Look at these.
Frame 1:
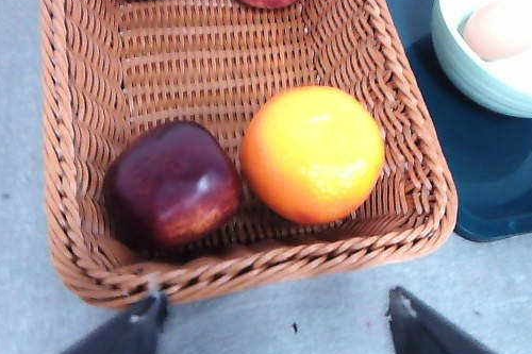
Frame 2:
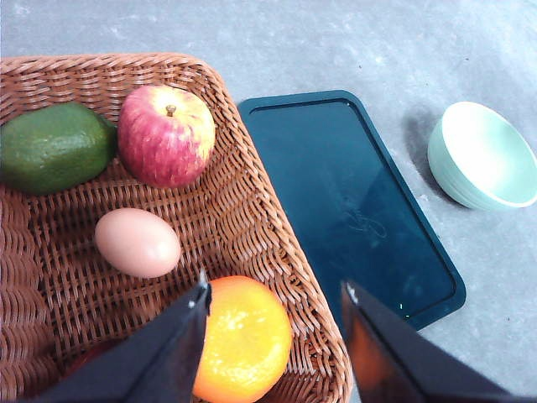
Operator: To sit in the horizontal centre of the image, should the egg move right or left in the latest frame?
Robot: right
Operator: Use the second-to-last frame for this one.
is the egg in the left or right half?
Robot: right
